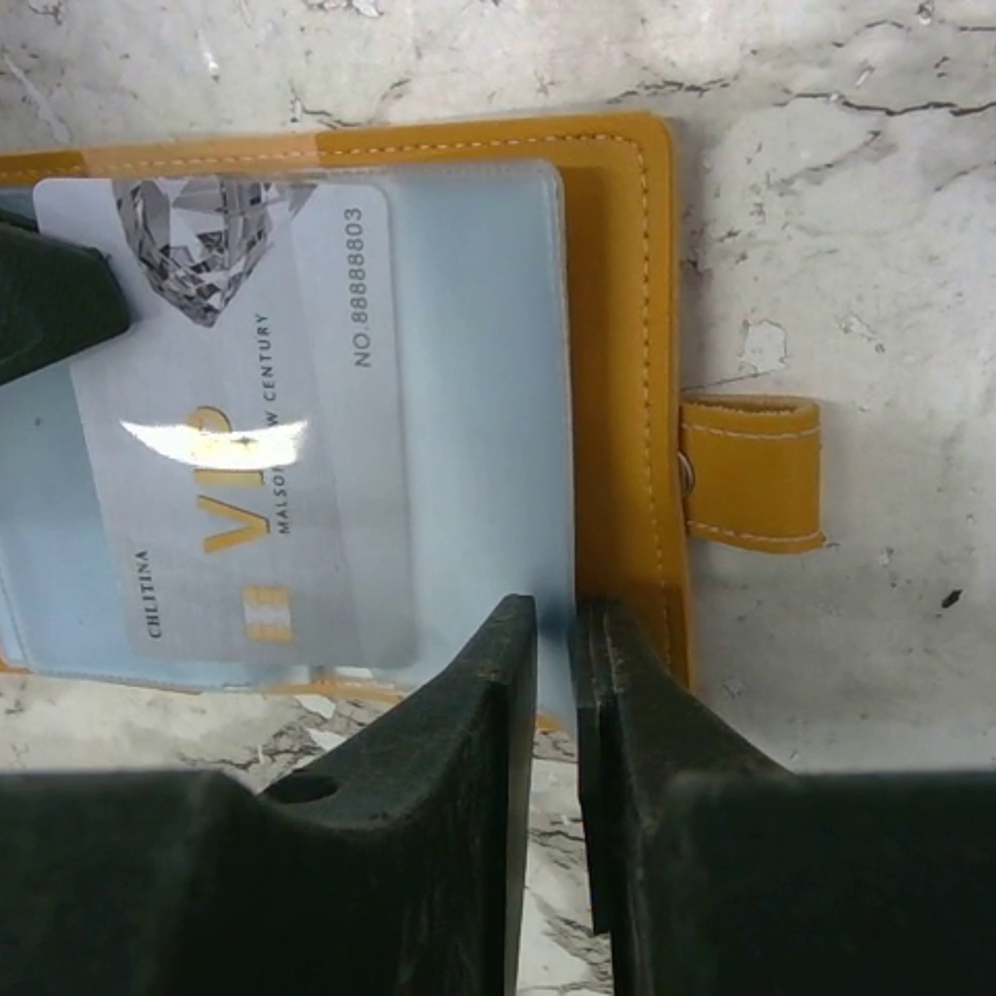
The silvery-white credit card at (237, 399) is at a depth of 6 inches.
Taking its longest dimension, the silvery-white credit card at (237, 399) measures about 3 inches.
